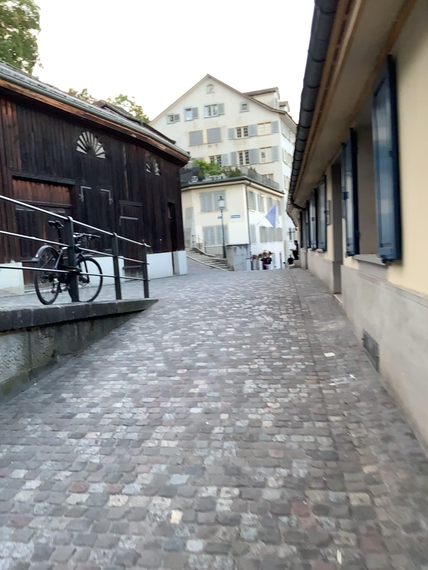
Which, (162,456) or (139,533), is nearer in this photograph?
(139,533)

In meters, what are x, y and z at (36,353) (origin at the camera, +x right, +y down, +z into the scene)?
(-1.62, 0.63, 4.46)

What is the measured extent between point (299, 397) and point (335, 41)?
97.7 inches

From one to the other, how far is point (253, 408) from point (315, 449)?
0.71 meters

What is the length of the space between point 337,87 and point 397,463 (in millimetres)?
2858

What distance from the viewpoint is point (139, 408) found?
3.61 metres

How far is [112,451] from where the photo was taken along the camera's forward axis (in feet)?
9.76

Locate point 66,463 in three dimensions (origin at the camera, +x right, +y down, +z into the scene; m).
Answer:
(-0.87, 1.05, 2.87)

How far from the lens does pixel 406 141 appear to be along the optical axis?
274 cm

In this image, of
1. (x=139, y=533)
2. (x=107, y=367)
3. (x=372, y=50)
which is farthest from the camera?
(x=107, y=367)

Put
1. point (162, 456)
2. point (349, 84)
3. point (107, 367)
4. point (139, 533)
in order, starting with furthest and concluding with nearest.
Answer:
point (107, 367)
point (349, 84)
point (162, 456)
point (139, 533)

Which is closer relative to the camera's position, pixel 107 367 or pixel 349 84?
pixel 349 84

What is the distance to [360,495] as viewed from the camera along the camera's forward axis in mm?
2380

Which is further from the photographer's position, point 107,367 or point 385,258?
point 107,367

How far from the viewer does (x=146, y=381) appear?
4.20 metres

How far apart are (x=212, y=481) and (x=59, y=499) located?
79 cm

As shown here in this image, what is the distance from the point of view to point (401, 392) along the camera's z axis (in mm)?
3110

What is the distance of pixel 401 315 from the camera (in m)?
3.07

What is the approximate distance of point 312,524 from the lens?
7.18 feet

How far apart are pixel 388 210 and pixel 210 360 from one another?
2.35 metres

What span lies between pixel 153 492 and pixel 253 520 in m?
0.56

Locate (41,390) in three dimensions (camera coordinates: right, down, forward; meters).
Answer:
(-1.45, 0.89, 4.11)

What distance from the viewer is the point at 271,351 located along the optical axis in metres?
4.96
